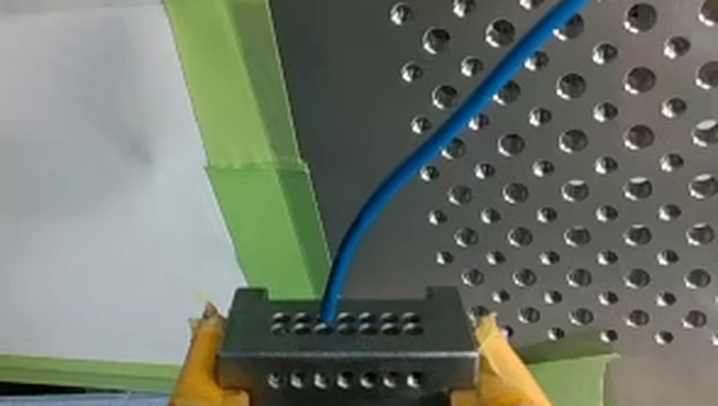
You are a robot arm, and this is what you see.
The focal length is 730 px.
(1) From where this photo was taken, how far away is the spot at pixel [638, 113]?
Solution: 24.3 cm
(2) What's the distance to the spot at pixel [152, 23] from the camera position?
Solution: 26.8 cm
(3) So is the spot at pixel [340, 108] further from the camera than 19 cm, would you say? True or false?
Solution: true
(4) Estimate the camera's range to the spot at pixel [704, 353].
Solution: 29.4 cm
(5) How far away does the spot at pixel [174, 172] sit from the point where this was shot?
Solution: 30.7 cm
